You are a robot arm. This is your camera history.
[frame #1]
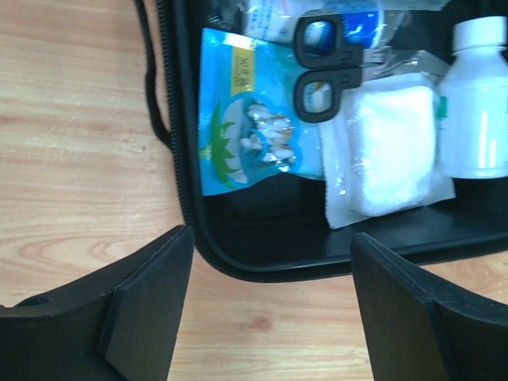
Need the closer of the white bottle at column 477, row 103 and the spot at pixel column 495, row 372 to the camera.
the spot at pixel column 495, row 372

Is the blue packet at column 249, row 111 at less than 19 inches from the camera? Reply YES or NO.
YES

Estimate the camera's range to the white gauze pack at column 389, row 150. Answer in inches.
roughly 8.9 inches

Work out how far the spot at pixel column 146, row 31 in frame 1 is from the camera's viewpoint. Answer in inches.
roughly 9.0 inches

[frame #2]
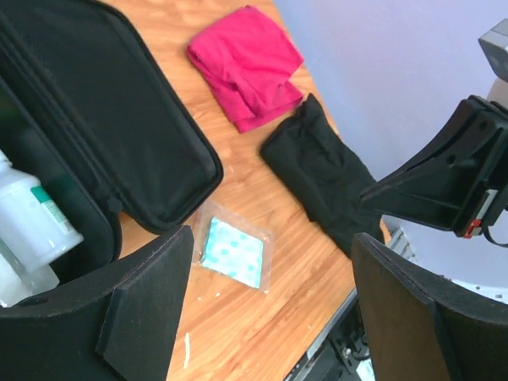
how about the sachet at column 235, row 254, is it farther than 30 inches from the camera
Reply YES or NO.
NO

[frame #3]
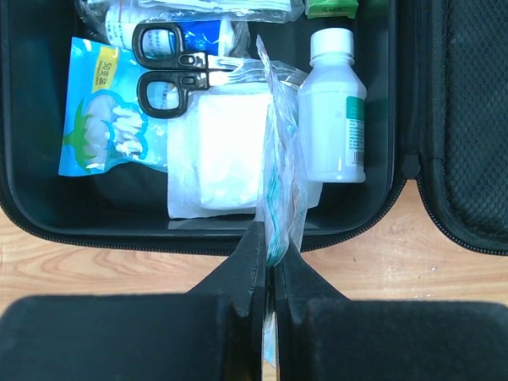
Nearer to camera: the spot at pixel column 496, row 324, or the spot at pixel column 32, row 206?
the spot at pixel column 496, row 324

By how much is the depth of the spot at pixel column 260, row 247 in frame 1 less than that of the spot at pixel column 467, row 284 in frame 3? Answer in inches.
2.8 inches

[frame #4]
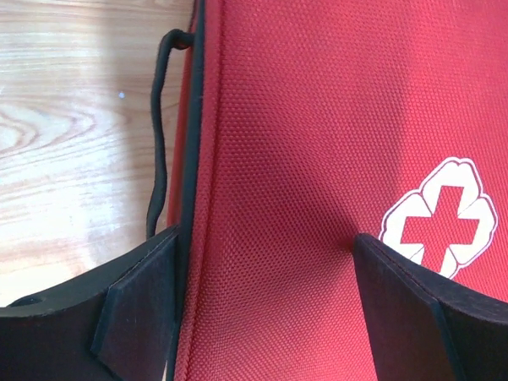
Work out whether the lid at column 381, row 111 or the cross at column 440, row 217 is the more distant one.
the cross

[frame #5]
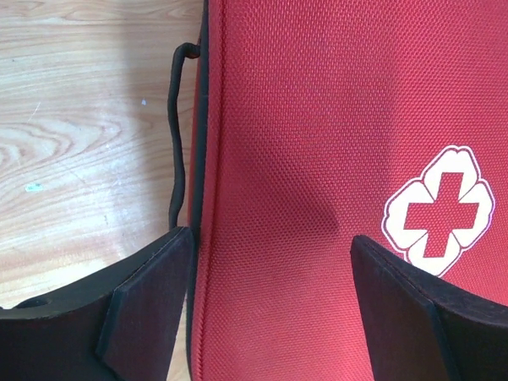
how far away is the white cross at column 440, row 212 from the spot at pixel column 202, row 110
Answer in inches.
roughly 4.5 inches

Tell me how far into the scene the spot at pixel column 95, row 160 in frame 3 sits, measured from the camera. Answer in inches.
roughly 9.9 inches

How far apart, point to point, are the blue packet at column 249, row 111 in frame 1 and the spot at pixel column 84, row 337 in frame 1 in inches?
roughly 6.5 inches

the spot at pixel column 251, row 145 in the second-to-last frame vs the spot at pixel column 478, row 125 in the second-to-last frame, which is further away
the spot at pixel column 478, row 125 in the second-to-last frame

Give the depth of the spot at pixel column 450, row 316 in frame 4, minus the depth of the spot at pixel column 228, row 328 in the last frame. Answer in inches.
-3.3 inches

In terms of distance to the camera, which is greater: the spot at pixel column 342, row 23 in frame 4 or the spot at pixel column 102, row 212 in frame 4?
the spot at pixel column 102, row 212 in frame 4

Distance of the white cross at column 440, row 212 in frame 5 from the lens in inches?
roughly 6.4 inches

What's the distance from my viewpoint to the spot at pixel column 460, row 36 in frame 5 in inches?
roughly 5.6 inches

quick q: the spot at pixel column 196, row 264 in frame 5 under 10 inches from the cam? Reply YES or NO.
YES

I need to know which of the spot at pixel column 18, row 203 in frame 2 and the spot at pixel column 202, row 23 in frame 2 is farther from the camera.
the spot at pixel column 202, row 23 in frame 2

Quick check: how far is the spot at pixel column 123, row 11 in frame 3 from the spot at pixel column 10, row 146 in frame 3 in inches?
roughly 4.3 inches

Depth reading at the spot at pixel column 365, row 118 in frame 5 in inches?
roughly 5.5 inches

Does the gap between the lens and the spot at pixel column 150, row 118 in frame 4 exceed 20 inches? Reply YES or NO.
NO

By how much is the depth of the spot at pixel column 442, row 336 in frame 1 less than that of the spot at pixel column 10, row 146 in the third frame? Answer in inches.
5.5 inches

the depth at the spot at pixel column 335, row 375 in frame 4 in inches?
roughly 6.4 inches

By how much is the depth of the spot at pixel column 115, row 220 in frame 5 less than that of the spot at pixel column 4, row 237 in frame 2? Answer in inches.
1.4 inches

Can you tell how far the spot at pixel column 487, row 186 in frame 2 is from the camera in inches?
roughly 10.5 inches

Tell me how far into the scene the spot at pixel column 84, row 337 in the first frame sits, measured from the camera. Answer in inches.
roughly 2.6 inches

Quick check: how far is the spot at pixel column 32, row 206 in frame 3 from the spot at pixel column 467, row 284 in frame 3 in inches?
roughly 12.1 inches

